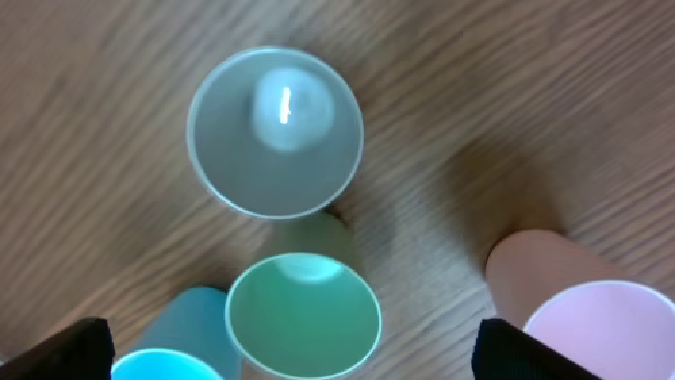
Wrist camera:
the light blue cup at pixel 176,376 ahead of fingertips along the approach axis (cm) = 14.2
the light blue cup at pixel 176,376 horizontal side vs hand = left
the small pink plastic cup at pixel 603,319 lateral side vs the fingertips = right
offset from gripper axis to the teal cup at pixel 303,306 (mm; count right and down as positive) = (10, 114)
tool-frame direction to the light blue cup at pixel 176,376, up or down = down
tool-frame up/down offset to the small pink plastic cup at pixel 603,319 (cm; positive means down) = 8.5
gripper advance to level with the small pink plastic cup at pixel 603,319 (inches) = 4.1
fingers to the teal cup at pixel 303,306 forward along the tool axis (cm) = 14.8
